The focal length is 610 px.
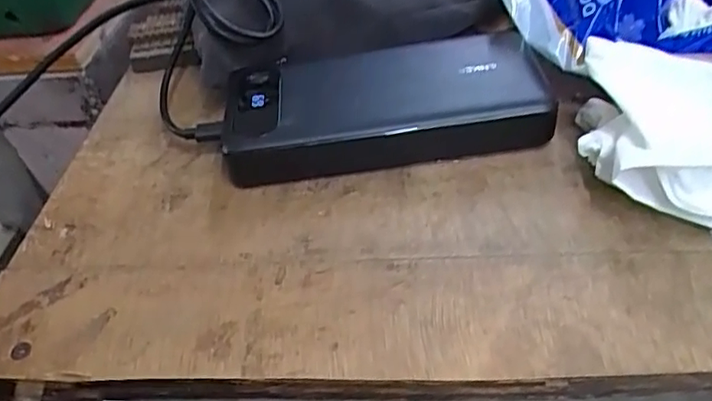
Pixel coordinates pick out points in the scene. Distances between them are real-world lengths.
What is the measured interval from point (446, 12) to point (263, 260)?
0.187 metres

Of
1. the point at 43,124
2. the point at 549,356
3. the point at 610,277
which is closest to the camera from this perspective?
the point at 549,356

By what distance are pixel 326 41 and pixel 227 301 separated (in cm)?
14.8

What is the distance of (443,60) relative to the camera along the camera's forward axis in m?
0.296

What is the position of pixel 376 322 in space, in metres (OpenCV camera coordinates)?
(0.008, 0.046, 0.228)

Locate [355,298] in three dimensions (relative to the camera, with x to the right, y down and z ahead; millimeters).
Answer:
(0, 38, 236)

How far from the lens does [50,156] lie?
53.7 cm

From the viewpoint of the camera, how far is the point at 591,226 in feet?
0.820

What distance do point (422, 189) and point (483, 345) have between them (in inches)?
3.26

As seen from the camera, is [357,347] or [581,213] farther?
[581,213]

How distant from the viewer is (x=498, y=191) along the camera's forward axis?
0.273m

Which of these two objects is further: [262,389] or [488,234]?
[488,234]

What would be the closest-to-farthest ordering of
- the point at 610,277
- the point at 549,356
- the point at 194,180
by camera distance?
the point at 549,356 → the point at 610,277 → the point at 194,180

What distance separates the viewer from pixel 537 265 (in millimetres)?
240

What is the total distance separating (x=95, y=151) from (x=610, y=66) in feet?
0.839

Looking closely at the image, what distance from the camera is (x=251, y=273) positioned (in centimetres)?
25.1

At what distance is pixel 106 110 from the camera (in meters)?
0.346

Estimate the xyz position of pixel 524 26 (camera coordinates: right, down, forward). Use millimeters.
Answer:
(87, -89, 314)

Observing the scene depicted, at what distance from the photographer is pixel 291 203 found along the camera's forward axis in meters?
0.280

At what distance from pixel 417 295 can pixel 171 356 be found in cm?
9.5

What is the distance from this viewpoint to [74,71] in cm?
49.0

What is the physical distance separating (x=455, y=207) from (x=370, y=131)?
51 millimetres

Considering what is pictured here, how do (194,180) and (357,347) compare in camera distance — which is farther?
(194,180)
